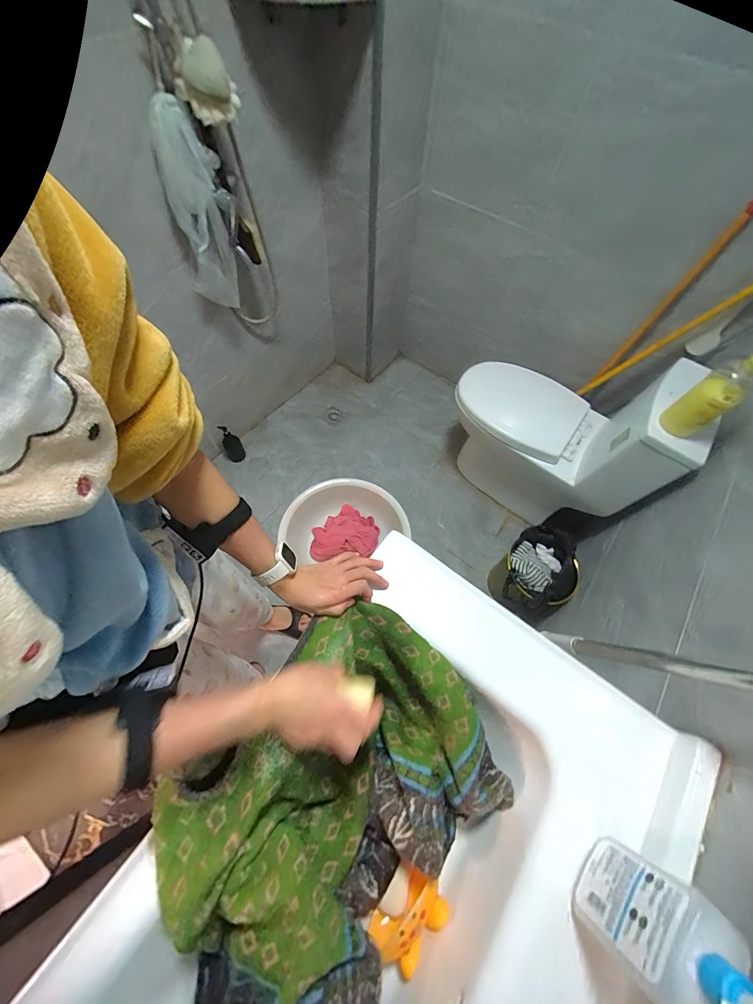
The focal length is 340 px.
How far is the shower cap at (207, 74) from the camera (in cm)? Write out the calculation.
Opposite edges: (184, 36), (225, 123)
Actual size ≈ 21.3 cm
Apparent size = √((225 - 184)² + (123 - 36)²) = 96 px
Depth = focal length · actual size / apparent size = 340 · 21.3 / 96 = 75.4 cm
